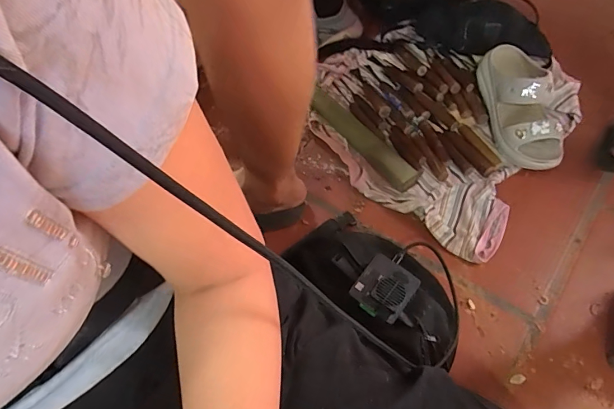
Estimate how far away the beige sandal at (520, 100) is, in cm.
70.1
